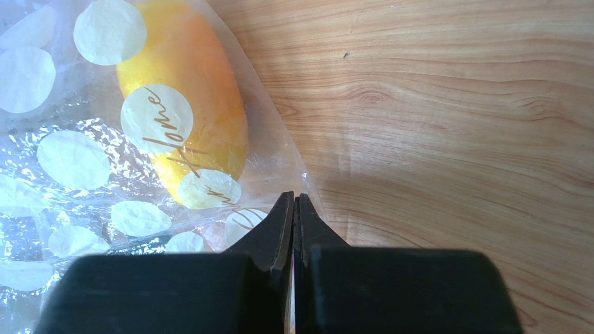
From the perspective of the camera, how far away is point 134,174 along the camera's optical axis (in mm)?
128

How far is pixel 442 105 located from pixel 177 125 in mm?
105

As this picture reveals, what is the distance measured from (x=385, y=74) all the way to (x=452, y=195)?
5.6 cm

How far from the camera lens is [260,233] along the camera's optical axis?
0.095 metres

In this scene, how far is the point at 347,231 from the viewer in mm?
152

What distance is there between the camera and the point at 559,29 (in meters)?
0.088

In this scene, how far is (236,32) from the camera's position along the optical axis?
178 mm

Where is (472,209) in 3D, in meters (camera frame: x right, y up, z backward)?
(0.068, -0.017, -0.113)

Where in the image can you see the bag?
(84,174)

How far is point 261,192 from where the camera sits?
14.5cm

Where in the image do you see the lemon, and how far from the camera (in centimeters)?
(213, 99), 12.9 centimeters

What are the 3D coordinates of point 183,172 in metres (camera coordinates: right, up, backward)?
(-0.046, -0.003, -0.126)

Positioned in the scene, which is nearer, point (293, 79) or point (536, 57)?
point (536, 57)

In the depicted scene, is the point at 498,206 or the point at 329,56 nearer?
the point at 498,206

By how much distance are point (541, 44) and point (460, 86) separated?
2.4 cm

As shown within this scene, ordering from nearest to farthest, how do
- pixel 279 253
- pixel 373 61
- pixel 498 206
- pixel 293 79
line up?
pixel 279 253 → pixel 498 206 → pixel 373 61 → pixel 293 79

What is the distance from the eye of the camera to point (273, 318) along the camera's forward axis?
0.200ft

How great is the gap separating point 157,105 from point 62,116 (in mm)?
44

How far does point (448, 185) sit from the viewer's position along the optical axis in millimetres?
117
